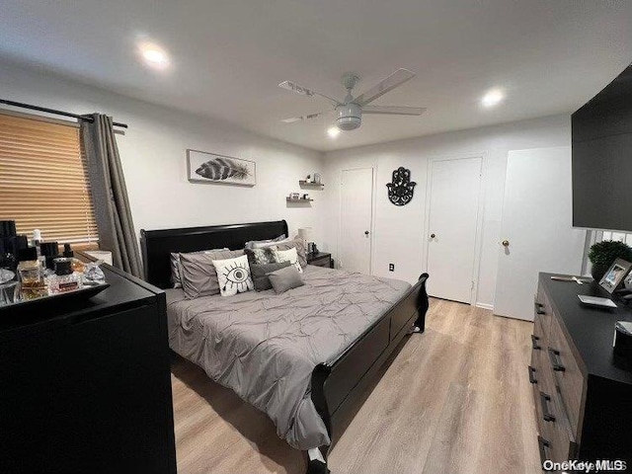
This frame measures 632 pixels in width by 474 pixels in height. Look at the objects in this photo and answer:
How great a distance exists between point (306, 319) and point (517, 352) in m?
2.20

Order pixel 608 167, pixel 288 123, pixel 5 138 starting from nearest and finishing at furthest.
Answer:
pixel 608 167 < pixel 5 138 < pixel 288 123

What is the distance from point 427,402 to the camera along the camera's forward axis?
1.99m

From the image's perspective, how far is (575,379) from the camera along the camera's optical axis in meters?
1.08

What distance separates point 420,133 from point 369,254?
2071mm

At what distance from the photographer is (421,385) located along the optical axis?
7.11 ft

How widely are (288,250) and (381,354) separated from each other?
5.23ft

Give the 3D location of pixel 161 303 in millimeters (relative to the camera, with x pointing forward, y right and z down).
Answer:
(899, -521, 225)

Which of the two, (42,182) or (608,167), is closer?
(608,167)

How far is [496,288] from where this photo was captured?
11.3 ft

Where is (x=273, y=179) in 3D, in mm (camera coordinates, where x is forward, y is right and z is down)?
(4062, -654, -879)

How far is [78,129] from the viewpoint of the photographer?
225 centimetres

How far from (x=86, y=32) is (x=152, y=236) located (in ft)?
5.46

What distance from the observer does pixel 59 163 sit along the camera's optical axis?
218 centimetres

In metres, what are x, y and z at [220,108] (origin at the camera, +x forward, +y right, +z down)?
(2.79, -0.99, -1.35)

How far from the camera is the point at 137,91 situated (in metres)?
2.38

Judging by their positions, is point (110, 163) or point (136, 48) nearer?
point (136, 48)

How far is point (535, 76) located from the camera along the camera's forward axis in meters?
2.12

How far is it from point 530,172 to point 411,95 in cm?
184

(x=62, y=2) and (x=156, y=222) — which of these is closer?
(x=62, y=2)

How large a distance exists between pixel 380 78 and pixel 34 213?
114 inches

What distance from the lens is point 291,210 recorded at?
446cm

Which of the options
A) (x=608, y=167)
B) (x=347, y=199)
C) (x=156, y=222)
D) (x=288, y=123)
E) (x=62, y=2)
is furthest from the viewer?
(x=347, y=199)
